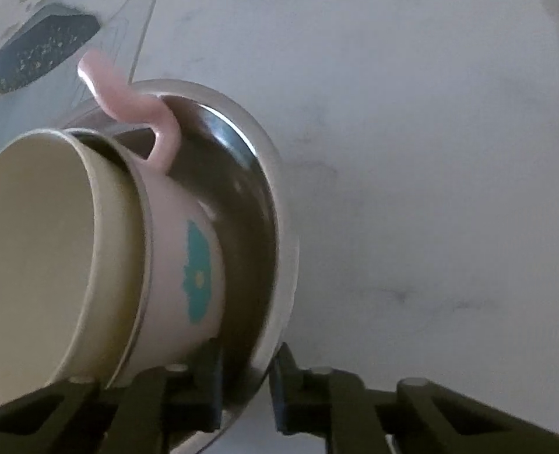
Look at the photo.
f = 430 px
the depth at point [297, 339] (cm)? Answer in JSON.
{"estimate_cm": 18.8}
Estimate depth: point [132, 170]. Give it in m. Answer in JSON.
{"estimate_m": 0.127}
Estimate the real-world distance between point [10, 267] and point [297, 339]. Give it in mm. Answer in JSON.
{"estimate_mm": 129}
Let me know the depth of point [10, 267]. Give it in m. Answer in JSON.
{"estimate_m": 0.156}
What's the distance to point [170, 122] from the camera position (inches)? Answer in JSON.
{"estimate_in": 6.5}
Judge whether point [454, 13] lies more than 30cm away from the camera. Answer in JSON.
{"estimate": false}
